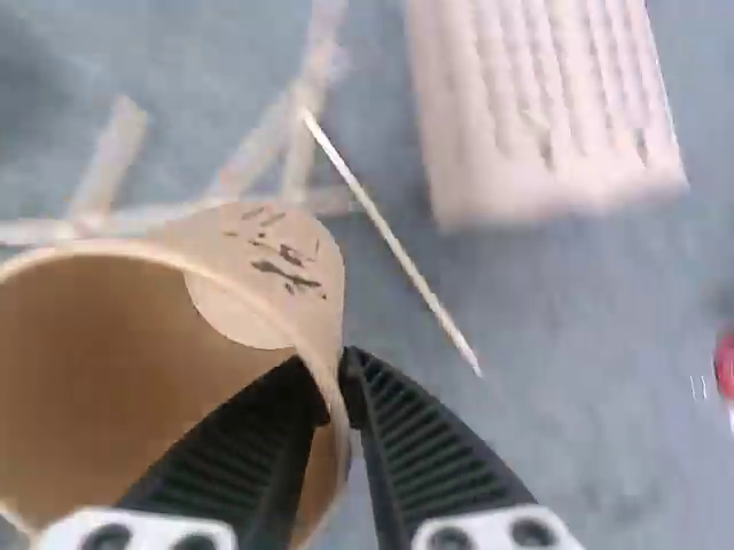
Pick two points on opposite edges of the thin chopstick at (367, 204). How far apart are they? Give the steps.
True size ≈ 19.7 cm
Edges: (304, 111), (482, 374)
Size in pixels = √((482 - 304)² + (374 - 111)²) = 318 px
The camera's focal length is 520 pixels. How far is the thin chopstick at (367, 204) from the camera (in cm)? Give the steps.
Depth = focal length · true size / size in pixels = 520 · 19.7 / 318 = 32.2 cm
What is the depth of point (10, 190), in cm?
26.2
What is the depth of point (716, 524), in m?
0.377
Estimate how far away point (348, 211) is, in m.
0.312
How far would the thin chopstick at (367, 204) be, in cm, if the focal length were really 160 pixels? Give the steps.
Depth = focal length · true size / size in pixels = 160 · 19.7 / 318 = 9.9 cm
